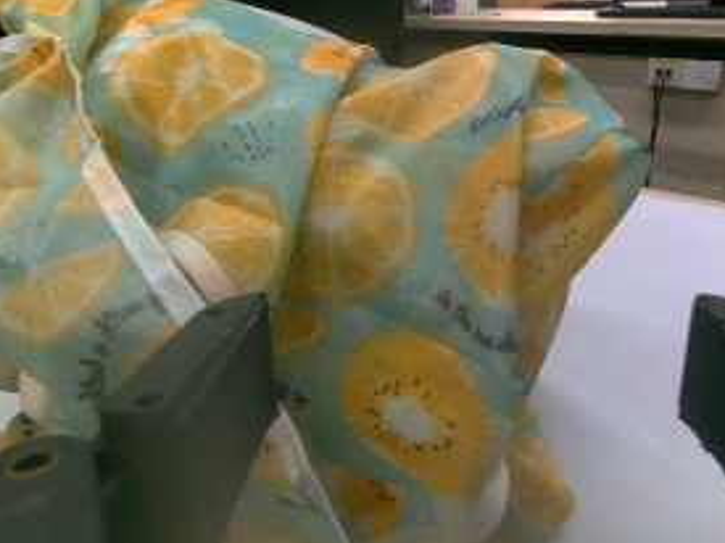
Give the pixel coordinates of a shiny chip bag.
The camera can't see the shiny chip bag from here.

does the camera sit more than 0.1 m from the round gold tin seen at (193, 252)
I can't find the round gold tin in this picture.

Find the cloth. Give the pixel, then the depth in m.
(304, 212), 0.16 m

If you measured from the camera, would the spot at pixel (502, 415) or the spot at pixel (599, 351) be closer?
Going with the spot at pixel (502, 415).

